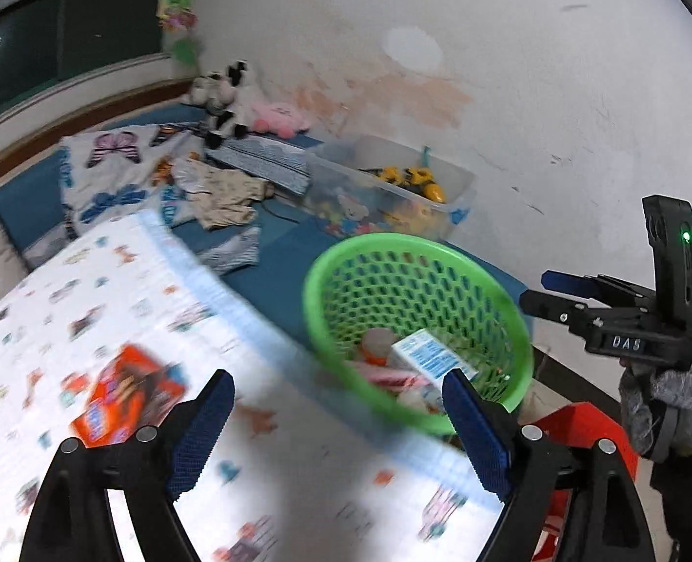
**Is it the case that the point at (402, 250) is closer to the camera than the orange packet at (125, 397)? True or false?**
false

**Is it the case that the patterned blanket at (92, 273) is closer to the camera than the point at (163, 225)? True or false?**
true

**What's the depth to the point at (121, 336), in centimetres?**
24.0

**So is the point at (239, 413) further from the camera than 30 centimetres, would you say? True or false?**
false

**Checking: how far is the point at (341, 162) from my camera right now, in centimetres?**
92.0

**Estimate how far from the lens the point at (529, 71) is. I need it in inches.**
21.3

